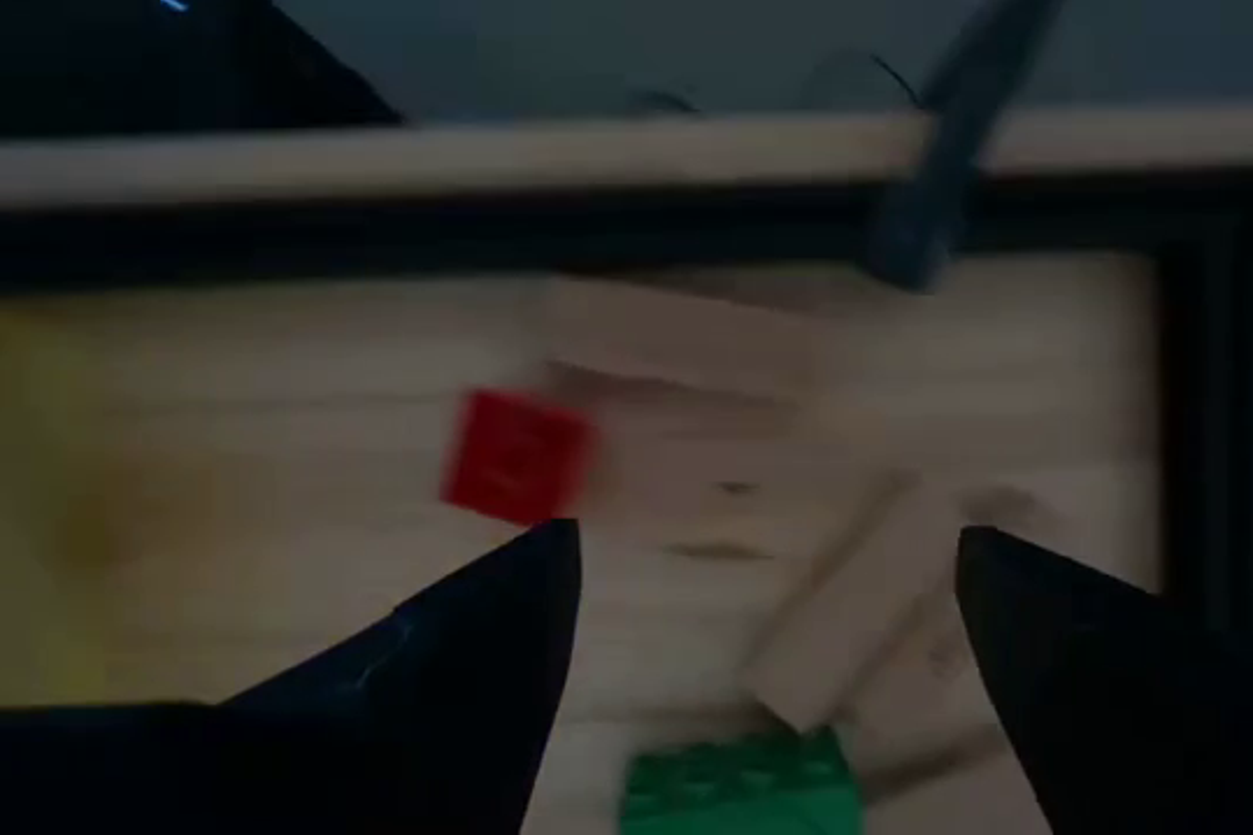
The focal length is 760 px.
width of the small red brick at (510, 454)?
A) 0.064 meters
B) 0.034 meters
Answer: B
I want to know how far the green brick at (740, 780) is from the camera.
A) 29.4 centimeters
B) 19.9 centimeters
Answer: B
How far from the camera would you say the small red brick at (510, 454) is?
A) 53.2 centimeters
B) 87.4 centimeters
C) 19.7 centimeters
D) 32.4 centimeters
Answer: C
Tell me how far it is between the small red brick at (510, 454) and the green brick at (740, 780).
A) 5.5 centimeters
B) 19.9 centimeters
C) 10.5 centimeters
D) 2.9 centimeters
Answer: C
